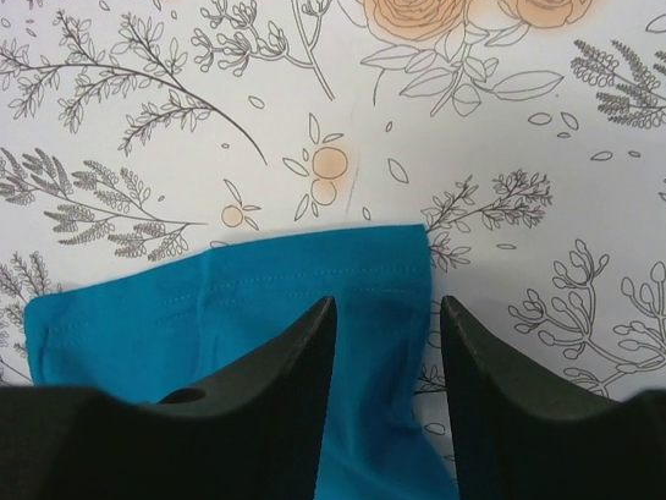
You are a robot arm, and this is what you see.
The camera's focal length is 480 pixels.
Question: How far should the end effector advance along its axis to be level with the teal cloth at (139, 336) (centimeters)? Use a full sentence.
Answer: The remaining forward travel before the fingers are even with the teal cloth at (139, 336) is 1.1 cm.

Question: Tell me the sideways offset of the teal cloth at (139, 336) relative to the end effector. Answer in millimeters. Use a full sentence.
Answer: I need to move sideways to line up with the teal cloth at (139, 336), and the move is 97 mm left.

